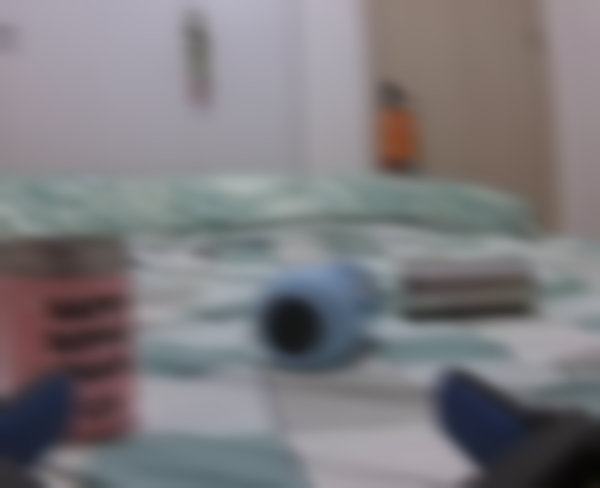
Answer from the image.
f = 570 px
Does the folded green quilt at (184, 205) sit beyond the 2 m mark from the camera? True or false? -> False
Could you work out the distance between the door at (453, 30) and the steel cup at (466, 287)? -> roughly 2.12 m
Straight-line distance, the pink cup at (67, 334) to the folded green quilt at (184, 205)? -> Best guess: 0.96 m.
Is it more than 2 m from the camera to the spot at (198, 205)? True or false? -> False
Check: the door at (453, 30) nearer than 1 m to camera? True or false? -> False
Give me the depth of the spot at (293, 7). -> Roughly 2.31 m.
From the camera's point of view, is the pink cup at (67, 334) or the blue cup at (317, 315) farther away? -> The blue cup sits farther back.
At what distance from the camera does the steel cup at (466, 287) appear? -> Maybe 0.59 m.
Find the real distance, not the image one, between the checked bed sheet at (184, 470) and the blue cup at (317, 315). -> I'd say 0.19 m.
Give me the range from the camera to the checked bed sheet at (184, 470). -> Estimated at 0.24 m.
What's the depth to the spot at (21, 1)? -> The depth is 2.19 m.
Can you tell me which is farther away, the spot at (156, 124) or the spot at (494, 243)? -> The farther one is the spot at (156, 124).
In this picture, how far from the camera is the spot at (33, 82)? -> Looks like 2.23 m.
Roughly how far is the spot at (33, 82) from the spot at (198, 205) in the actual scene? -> I'd say 1.51 m.
